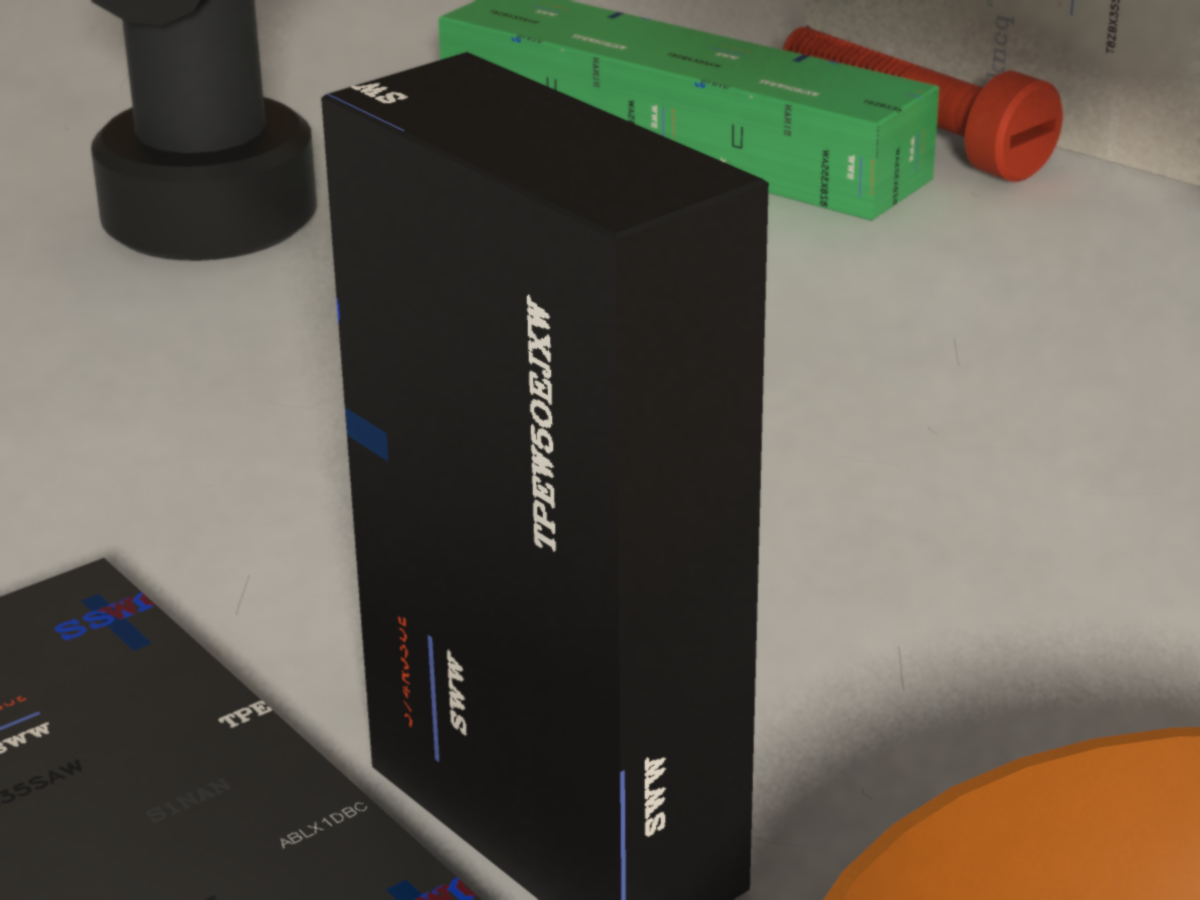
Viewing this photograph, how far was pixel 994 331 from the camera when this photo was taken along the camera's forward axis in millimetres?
752

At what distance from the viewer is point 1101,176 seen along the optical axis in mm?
859

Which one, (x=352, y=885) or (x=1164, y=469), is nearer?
(x=352, y=885)

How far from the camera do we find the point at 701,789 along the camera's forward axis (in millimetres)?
492

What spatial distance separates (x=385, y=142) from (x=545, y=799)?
144 millimetres

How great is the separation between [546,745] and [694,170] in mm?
130

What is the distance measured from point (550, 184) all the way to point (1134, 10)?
0.465m

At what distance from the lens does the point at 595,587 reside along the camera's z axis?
1.495 ft

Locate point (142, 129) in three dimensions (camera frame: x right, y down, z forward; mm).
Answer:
(-157, -110, 803)

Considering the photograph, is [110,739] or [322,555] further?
[322,555]

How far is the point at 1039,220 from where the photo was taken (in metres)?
0.826

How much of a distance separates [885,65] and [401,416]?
1.453 ft

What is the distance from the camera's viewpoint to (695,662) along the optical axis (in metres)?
0.474

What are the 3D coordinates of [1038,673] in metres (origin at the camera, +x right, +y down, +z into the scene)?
(0.111, 0.056, 0.590)

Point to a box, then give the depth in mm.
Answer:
(721, 97), 843 mm

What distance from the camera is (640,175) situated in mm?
435

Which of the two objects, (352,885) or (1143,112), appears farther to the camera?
(1143,112)

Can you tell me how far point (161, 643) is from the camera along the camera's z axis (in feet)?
1.895
